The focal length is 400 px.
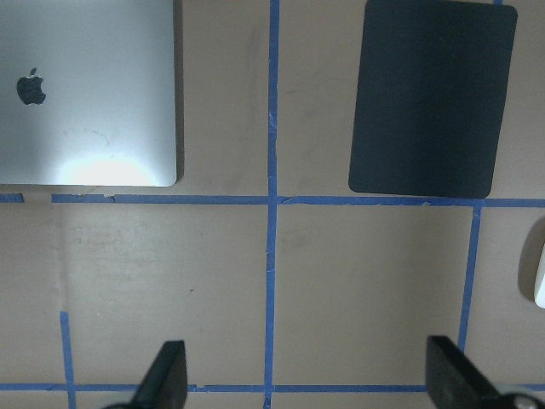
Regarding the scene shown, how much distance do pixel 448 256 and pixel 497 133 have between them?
0.144 m

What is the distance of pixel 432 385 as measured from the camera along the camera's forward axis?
140mm

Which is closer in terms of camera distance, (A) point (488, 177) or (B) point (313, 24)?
(B) point (313, 24)

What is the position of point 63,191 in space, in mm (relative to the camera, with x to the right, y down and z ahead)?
(-218, -14, 409)

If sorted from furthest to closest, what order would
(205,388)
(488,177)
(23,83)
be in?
(205,388) → (488,177) → (23,83)

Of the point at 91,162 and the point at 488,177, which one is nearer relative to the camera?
the point at 91,162

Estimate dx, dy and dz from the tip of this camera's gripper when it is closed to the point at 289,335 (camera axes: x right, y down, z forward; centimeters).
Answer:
(0.6, 9.4, 30.0)

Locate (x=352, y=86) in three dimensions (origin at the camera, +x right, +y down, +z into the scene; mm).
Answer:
(80, -120, 402)

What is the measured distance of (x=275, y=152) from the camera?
41.4 centimetres

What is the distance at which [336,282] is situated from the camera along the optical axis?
450 millimetres

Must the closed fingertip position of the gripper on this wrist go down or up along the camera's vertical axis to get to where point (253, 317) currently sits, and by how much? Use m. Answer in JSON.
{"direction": "down", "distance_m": 0.071}

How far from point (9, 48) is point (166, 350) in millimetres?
376

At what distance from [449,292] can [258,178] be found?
0.851 ft

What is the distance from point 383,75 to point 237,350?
1.125 feet

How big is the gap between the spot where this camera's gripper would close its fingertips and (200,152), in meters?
0.287

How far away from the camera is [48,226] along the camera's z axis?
0.416 meters

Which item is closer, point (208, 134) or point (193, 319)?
point (208, 134)

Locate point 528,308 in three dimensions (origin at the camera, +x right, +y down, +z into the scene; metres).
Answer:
(0.304, 0.125, 0.472)

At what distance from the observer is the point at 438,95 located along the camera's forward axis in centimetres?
40.9

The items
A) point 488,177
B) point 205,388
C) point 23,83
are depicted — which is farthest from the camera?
point 205,388

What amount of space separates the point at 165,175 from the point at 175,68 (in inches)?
4.19

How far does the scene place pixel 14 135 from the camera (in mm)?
391

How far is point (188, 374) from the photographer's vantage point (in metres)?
0.463

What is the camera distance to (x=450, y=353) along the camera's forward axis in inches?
5.08

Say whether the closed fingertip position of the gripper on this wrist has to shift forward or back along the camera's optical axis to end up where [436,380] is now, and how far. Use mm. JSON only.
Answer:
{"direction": "back", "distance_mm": 24}

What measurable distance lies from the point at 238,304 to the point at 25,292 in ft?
0.766

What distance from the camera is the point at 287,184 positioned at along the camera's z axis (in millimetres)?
422
